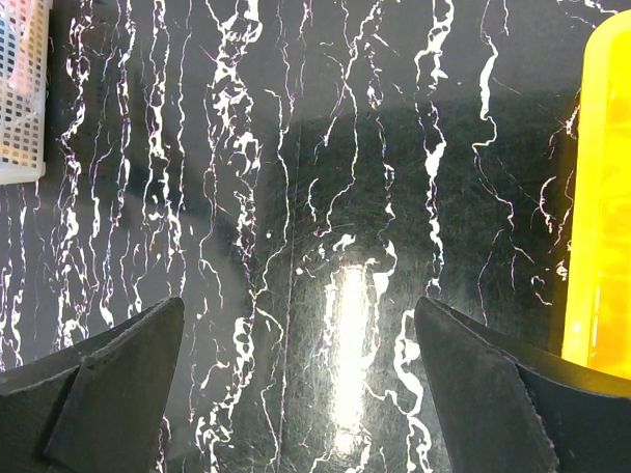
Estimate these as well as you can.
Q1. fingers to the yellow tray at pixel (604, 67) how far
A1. 8.8 inches.

